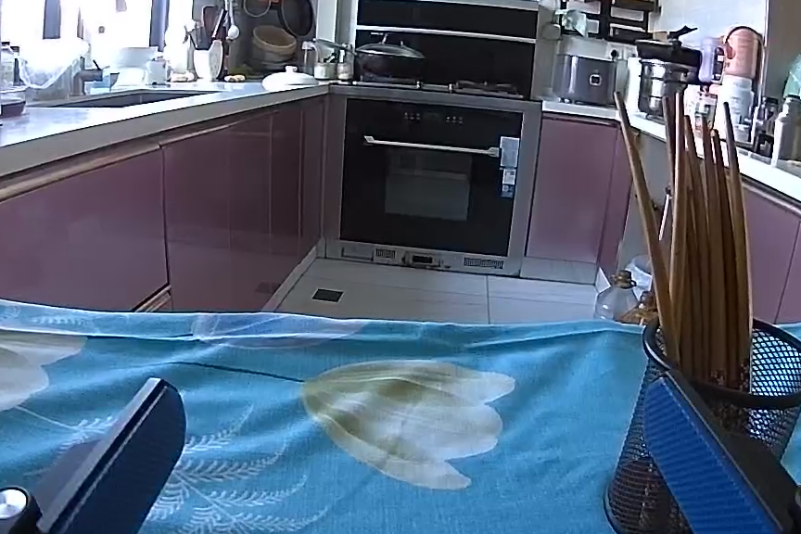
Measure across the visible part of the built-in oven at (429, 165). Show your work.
Physical span ≈ 75.0 cm
Opposite edges: (420, 266), (437, 92)
Span in the image = √((437 - 420)² + (266 - 92)²) = 175 px
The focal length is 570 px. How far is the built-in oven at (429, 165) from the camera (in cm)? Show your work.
Distance from the camera = focal length · physical span / span in the image = 570 · 75.0 / 175 = 244.3 cm
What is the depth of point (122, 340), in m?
0.34
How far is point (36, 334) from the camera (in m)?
0.33
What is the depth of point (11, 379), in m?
0.27
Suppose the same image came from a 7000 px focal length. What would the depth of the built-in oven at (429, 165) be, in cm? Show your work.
Distance from the camera = focal length · physical span / span in the image = 7000 · 75.0 / 175 = 3000.0 cm
